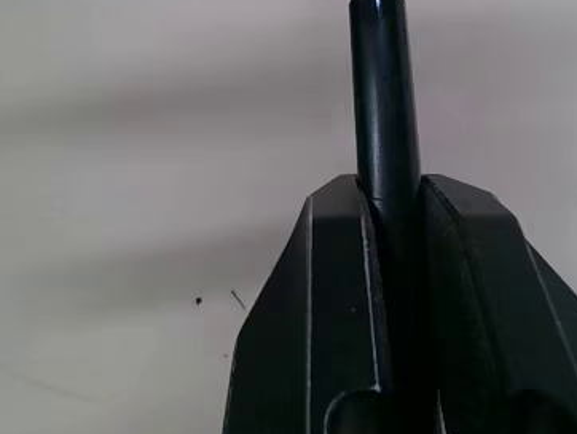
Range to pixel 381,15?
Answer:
9.6cm
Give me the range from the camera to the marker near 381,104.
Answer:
9.3cm
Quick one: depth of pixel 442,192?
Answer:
8.3cm
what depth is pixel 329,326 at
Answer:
6.3cm
